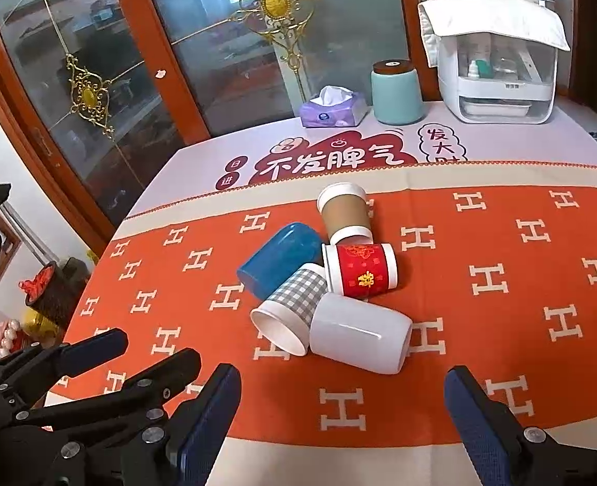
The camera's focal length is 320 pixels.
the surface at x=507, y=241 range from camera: 37.3 centimetres.
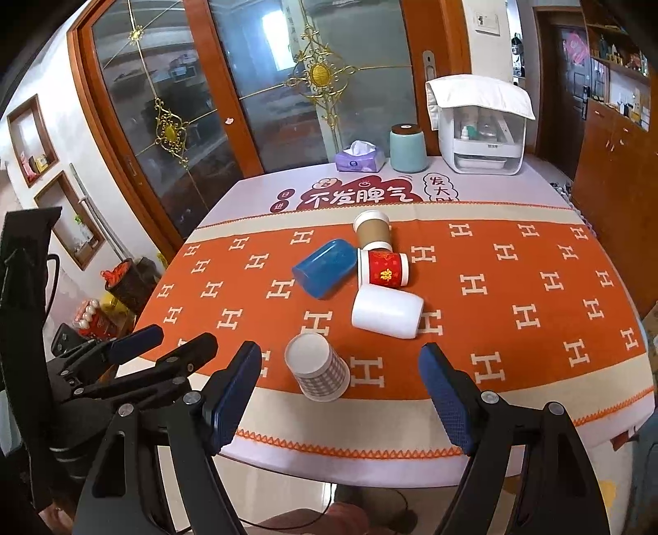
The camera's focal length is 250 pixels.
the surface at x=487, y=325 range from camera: 34.7 centimetres.
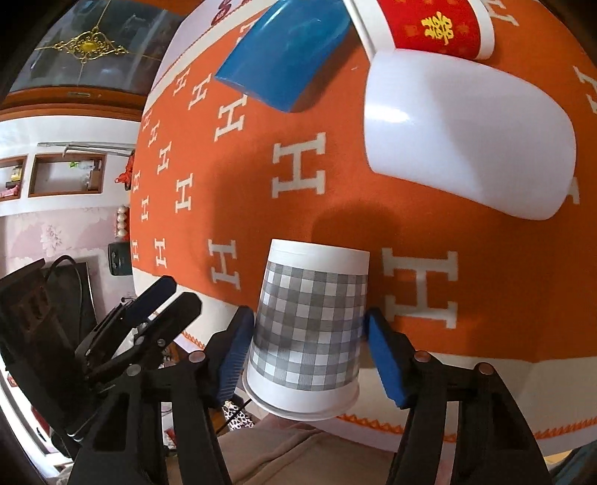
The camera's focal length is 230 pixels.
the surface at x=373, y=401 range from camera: 14.5 centimetres.
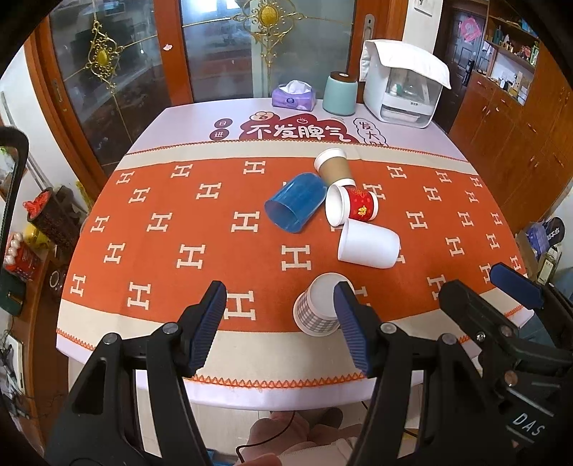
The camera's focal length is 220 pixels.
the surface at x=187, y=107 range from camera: 71.3 centimetres.
